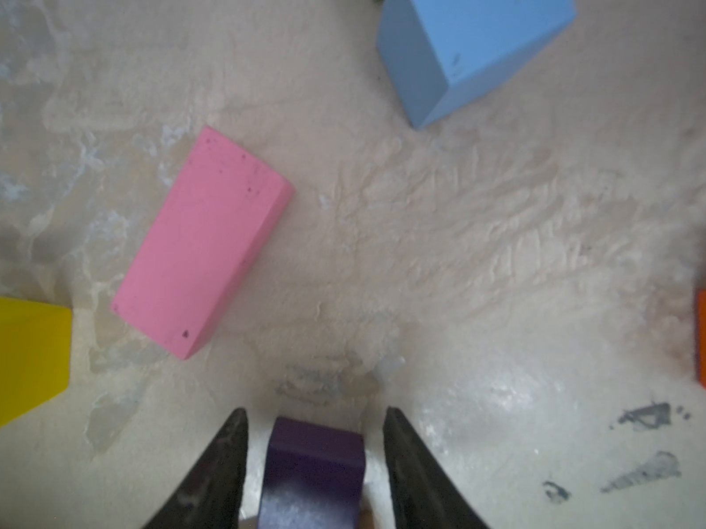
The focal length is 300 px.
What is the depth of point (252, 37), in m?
0.10
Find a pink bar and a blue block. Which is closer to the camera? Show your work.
Pink bar: at (229, 195), depth: about 8.7 cm
Blue block: at (452, 46), depth: about 6.7 cm
Depths: 6.7 < 8.7
Closer to the camera: blue block
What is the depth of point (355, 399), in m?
0.10
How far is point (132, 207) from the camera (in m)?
0.11
